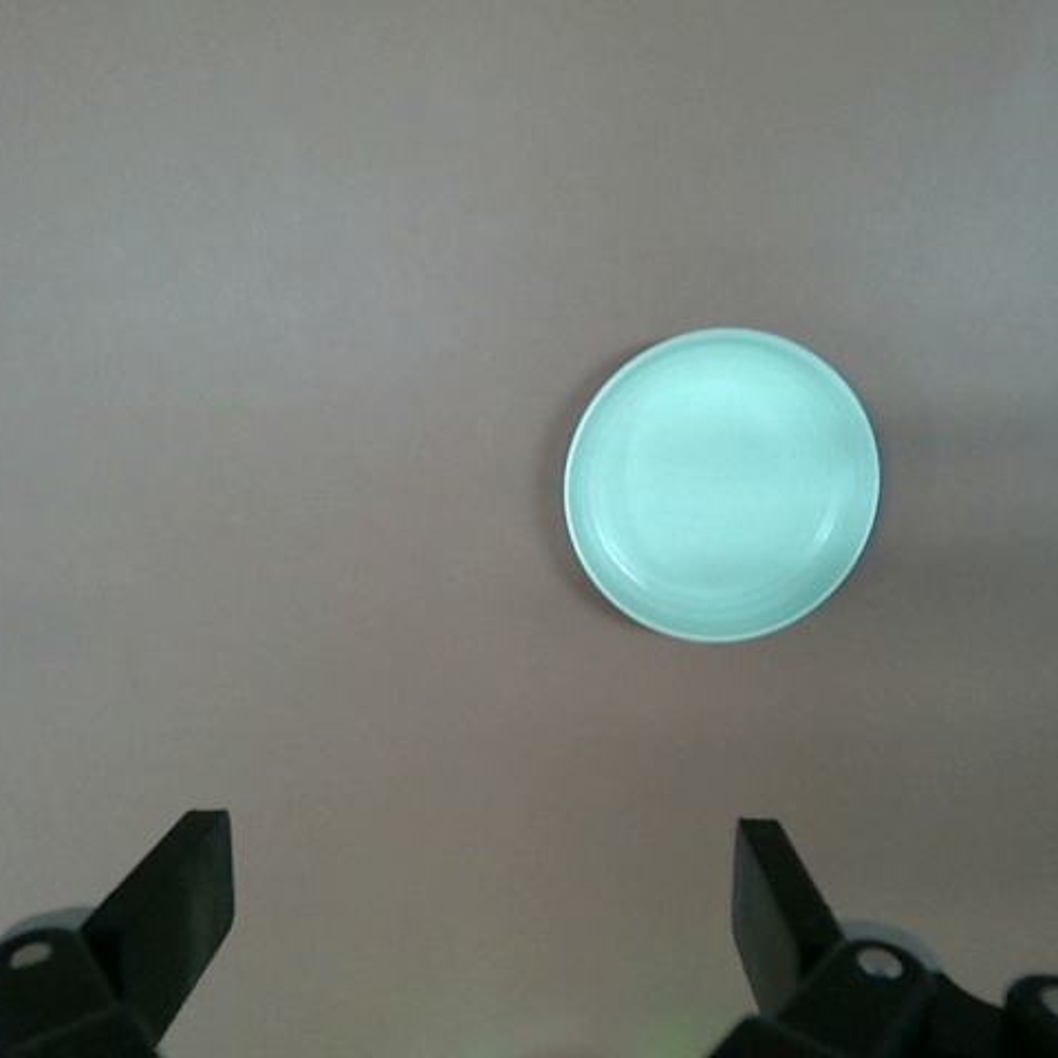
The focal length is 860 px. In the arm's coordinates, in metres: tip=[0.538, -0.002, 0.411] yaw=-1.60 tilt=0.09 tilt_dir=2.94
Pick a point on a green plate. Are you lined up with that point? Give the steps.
Green plate: at (721, 483)
Where the gripper would land: (532, 522)
Gap right in the image ~ 0.125 m
Gap up in the image ~ 0.025 m
Image right, in the arm's axes = (cos(yaw), sin(yaw)) = (cos(-1.60), sin(-1.60)) = (-0.029, -1.000)
Image up, in the arm's axes = (-sin(yaw), cos(yaw)) = (1.000, -0.029)
Move = gap right * image right + gap up * image up = 0.125 * (-0.029, -1.000) + 0.025 * (1.000, -0.029) = (0.021, -0.126) m
Goal = tip + move = (0.538, -0.002) + (0.021, -0.126) = (0.559, -0.128) m
Length of the move = sqrt(0.021**2 + (-0.126)**2) = 0.128 m
Lined up (within 0.02 m)? 0.128 >= 0.02, so no
